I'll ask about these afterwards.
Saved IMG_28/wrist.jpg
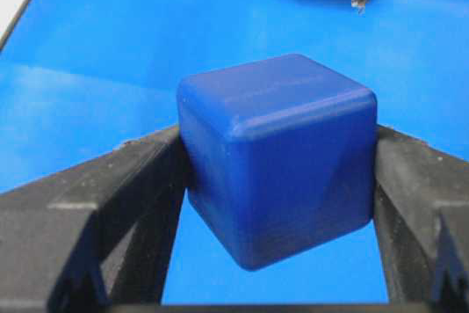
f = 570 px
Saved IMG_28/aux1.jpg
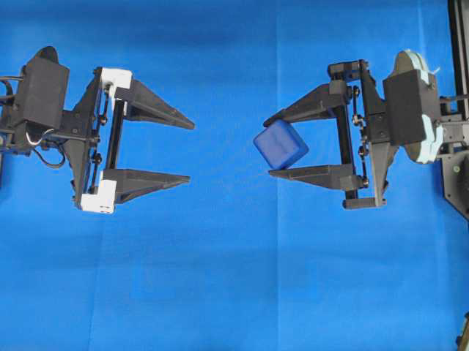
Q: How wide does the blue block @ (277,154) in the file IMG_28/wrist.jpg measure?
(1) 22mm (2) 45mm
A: (2)
